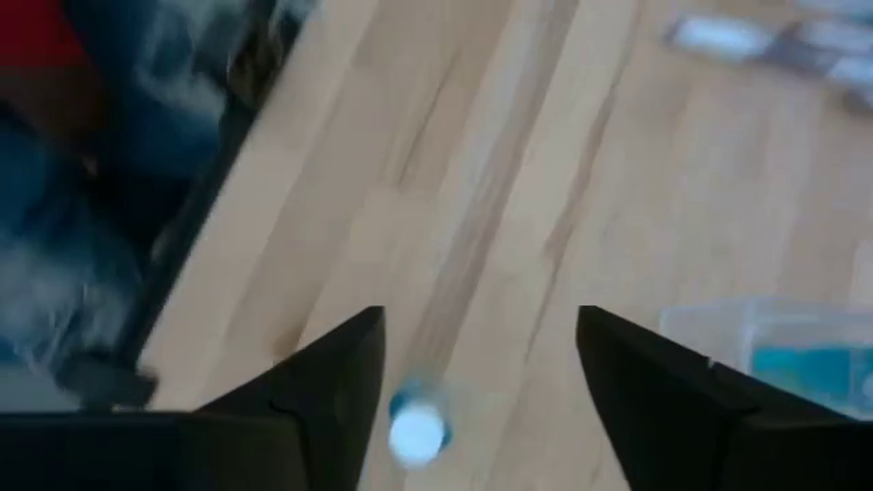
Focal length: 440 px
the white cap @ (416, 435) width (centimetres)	2.6
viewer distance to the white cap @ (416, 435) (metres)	0.186
